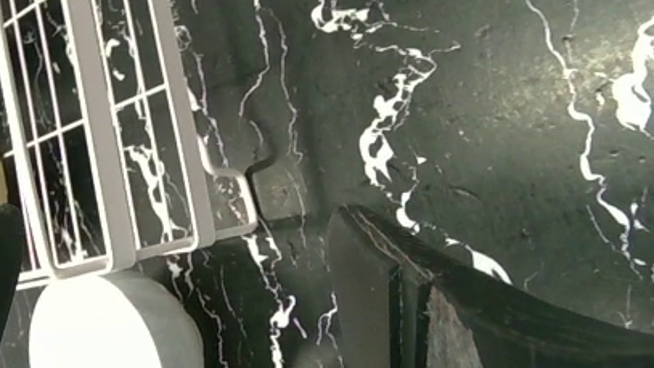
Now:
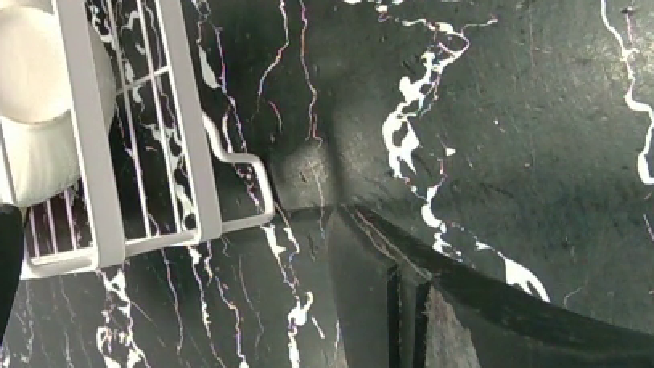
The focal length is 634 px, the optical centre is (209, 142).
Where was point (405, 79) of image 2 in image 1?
[379, 98]
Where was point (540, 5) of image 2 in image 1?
[496, 33]
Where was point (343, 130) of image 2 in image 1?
[322, 145]
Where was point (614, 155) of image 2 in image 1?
[561, 157]
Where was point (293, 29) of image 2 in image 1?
[273, 55]
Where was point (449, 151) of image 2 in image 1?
[420, 160]
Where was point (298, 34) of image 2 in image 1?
[278, 60]
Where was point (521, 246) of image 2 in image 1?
[486, 239]
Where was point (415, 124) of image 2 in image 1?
[389, 137]
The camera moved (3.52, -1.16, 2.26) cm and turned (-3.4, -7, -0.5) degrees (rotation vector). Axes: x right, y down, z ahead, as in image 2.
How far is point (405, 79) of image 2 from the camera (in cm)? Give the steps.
In image 1: (379, 98)
Lens distortion: small
Corrected for the turn = (379, 98) rotated by (3.4, 7, 0.5) degrees = (467, 59)
Parallax in x = 467 - 405 = 62 px
Pixels from centre = 467 - 209 = 258 px
Depth = (focal length * move right - pixels from centre * move ahead) / parallax = (634 * 3.52 - 258 * 2.26) / 62 = (2231.68 - 583.08) / 62 = 1648.6 / 62 = 26.6 cm
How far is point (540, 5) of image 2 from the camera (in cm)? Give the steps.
In image 1: (496, 33)
Lens distortion: small
Corrected for the turn = (496, 33) rotated by (3.4, 7, 0.5) degrees = (601, -12)
Parallax in x = 601 - 540 = 61 px
Pixels from centre = 601 - 209 = 392 px
Depth = (focal length * move right - pixels from centre * move ahead) / parallax = (634 * 3.52 - 392 * 2.26) / 61 = (2231.68 - 885.92) / 61 = 1345.76 / 61 = 22.1 cm
